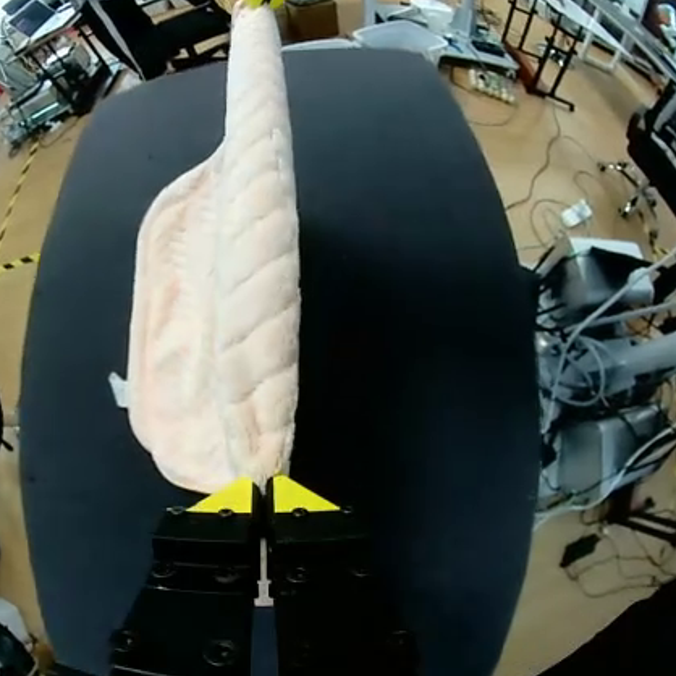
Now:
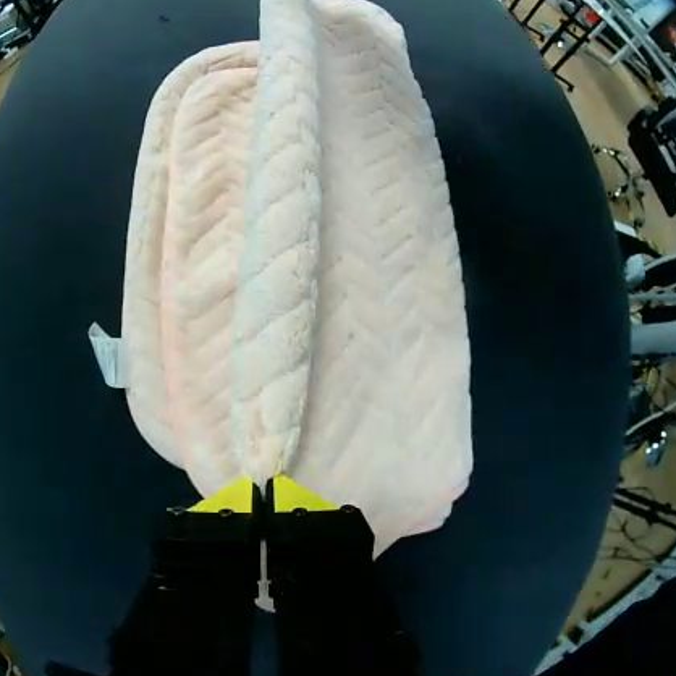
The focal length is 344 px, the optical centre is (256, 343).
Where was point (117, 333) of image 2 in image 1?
[125, 377]
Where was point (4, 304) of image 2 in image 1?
[62, 359]
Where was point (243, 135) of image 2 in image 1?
[186, 261]
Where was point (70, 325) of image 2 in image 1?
[99, 372]
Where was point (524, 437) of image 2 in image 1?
[387, 449]
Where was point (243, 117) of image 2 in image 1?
[186, 248]
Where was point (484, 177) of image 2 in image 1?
[354, 257]
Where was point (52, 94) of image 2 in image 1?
[83, 221]
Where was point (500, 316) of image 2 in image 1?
[356, 360]
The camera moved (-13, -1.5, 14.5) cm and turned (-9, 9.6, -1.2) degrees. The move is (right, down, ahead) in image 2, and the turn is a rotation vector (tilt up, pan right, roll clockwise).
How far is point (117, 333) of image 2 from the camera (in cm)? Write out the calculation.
In image 1: (125, 377)
Lens distortion: too large to triangulate
Depth ≈ 20.3 cm
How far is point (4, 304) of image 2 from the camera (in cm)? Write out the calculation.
In image 1: (62, 359)
Lens distortion: too large to triangulate
Depth ≈ 20.7 cm
